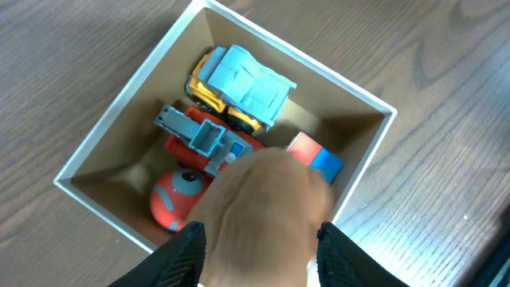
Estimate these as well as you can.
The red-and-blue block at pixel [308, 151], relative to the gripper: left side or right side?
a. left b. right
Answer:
b.
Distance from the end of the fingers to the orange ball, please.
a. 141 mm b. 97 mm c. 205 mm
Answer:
a.
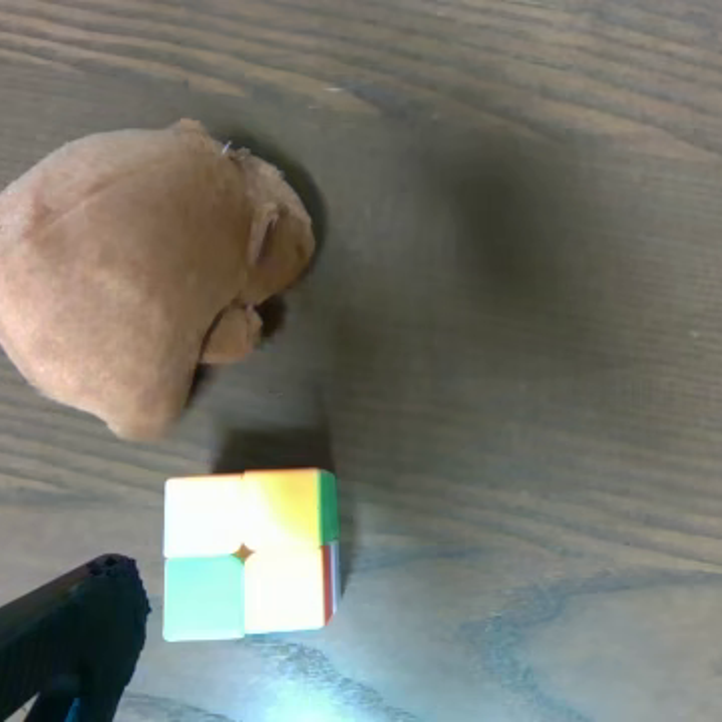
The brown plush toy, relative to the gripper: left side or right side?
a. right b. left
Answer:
b.
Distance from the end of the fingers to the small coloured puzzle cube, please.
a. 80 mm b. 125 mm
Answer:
b.
